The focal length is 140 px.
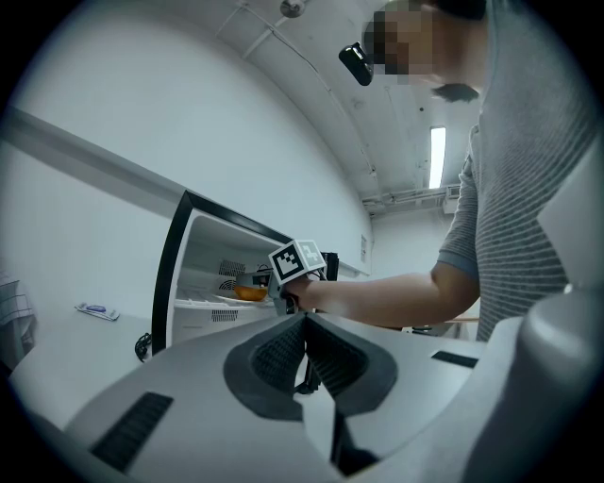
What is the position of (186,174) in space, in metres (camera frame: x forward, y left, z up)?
(0.639, 0.671, 0.389)

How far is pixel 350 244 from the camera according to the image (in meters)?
2.312

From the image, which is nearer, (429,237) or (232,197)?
(232,197)

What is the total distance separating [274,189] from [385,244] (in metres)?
3.227

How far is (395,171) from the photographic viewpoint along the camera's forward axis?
2.238m

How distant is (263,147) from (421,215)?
382.5cm

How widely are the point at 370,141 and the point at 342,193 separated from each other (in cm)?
96.4

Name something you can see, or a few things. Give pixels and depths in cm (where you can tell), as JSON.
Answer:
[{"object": "bun", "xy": [249, 293], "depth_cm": 33.1}, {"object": "fridge", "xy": [179, 274]}]

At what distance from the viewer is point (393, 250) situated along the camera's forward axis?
316.1cm

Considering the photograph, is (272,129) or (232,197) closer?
(232,197)

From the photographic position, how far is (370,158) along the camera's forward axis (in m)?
2.079

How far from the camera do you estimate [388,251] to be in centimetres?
322.3

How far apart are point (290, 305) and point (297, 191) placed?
1.263m

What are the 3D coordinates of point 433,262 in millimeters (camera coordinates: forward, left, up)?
(2526, -2942, -479)

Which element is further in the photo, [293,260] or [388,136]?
[388,136]

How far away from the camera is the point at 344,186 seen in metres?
2.341

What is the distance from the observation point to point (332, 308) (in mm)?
226

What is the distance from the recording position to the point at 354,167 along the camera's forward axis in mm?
2277
